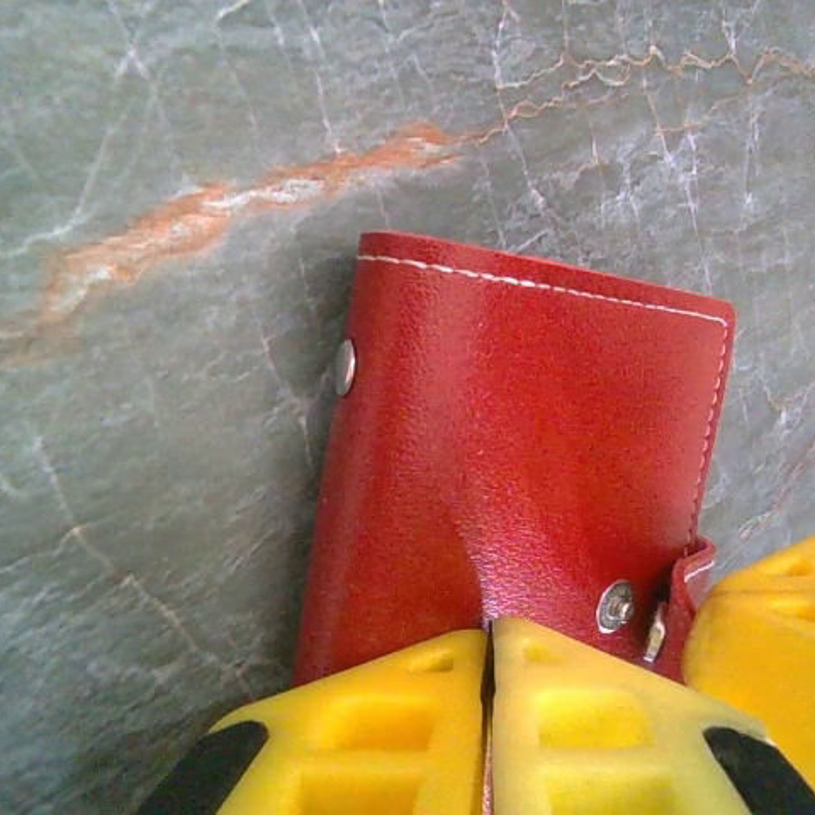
Lining up with the red leather-like folding card holder at (517, 459) — what's the left/right and up/down move for the gripper, in metres?
0.005 m right, 0.027 m up
distance camera the red leather-like folding card holder at (517, 459)
Answer in metres.
0.089 m
